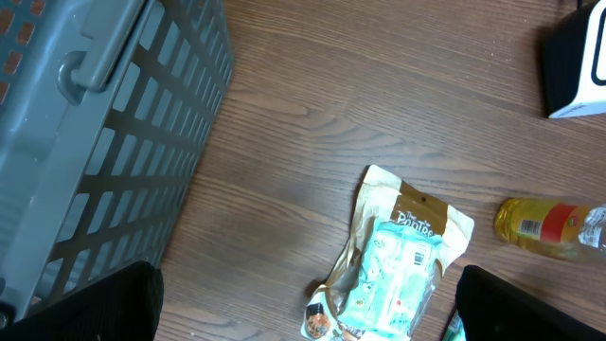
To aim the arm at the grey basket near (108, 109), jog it 89 millimetres to the left and 36 millimetres up.
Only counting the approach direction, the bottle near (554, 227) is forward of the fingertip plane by 185 millimetres.
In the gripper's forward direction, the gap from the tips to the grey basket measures 68 millimetres.
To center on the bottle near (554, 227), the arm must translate right.
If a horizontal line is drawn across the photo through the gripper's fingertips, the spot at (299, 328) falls below it.
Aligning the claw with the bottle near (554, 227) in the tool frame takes 257 millimetres to the right and 117 millimetres down.
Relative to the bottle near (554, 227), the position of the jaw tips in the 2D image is lower.
